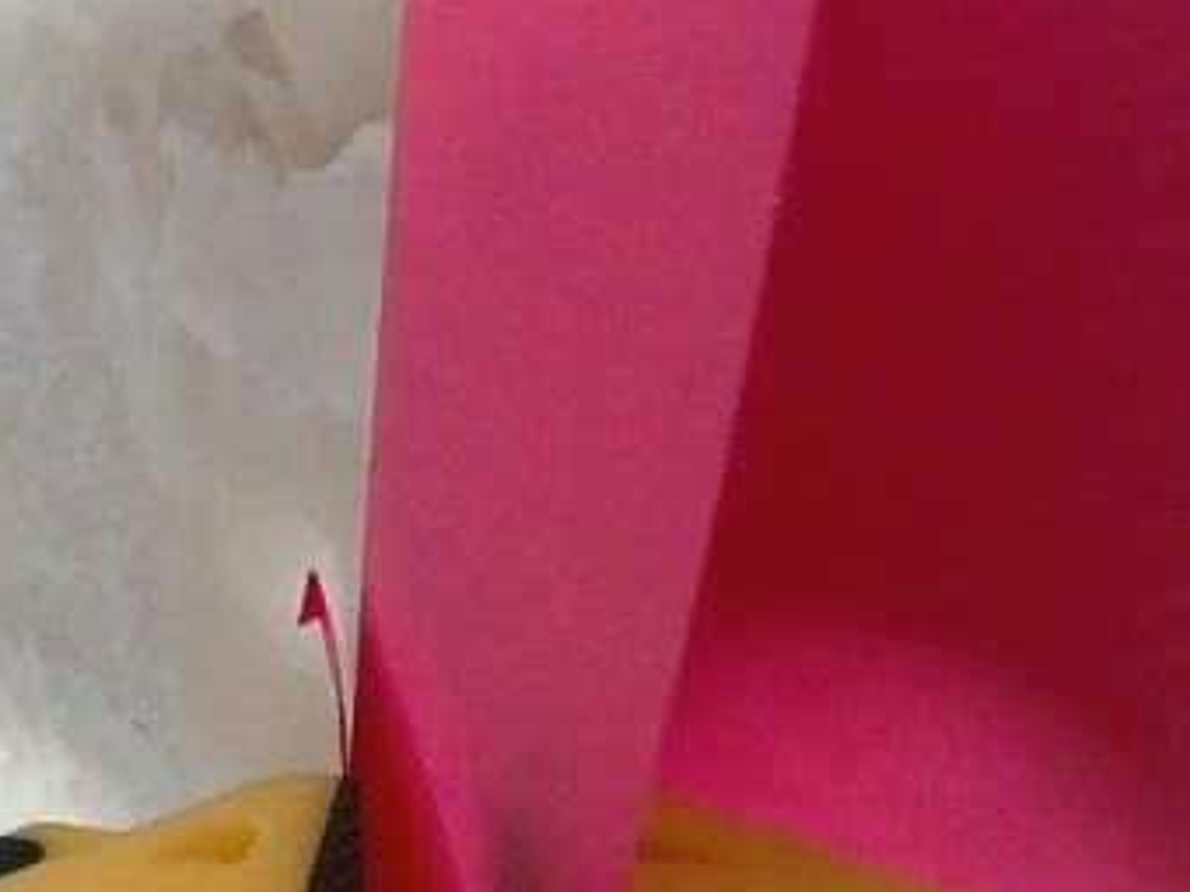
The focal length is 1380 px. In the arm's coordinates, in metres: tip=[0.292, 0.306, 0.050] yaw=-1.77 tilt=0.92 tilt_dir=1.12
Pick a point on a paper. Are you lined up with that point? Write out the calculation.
Paper: pixel (971, 173)
Where the gripper would land, going straight down: (808, 662)
Gap right in the picture ~ 0.017 m
Gap up in the picture ~ 0.045 m
Picture right, in the arm's axes = (cos(yaw), sin(yaw)) = (cos(-1.77), sin(-1.77)) = (-0.198, -0.980)
Picture up, in the arm's axes = (-sin(yaw), cos(yaw)) = (0.980, -0.198)
Move = gap right * picture right + gap up * picture up = 0.017 * (-0.198, -0.980) + 0.045 * (0.980, -0.198) = (0.041, -0.026) m
Target = tip + move = (0.292, 0.306) + (0.041, -0.026) = (0.333, 0.280) m
Length of the move = sqrt(0.041**2 + (-0.026)**2) = 0.049 m
Lined up (within 0.02 m)? 0.049 >= 0.02, so no
